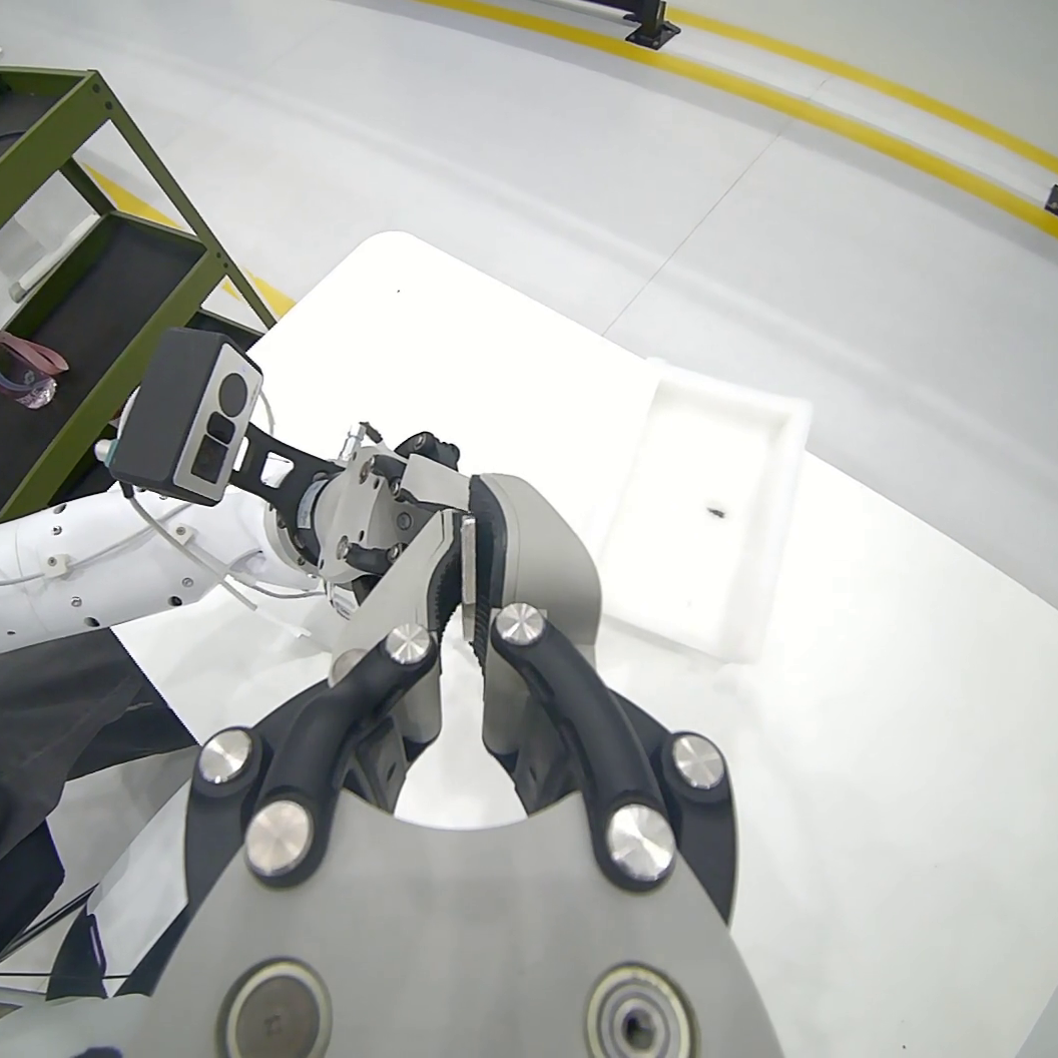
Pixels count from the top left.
[request] Suppose the green cart and the key seen at (470, 567) traded spots. Would the green cart then be nearer the camera than the key seen at (470, 567)?
[reply] yes
[request] If the green cart were moved to exactly where the key seen at (470, 567) is, would it look bigger in the photo?
[reply] yes
[request] Where would you grab the shallow white tray seen at (758, 440), its right or left side, to pull it in toward the middle of the image?
[reply] left
[request] Which piece, left or right, would the key seen at (470, 567) land in if the picture were sliced top to bottom at a point between the key seen at (470, 567) and the green cart?
[reply] right
[request] Which of the key seen at (470, 567) or the green cart has the larger y coordinate if y increases downward in the image?
[reply] the key
[request] In image coordinates where x increases rightward, what sign, positive or negative, does the horizontal displacement from the green cart to the key seen at (470, 567) have?
[reply] positive
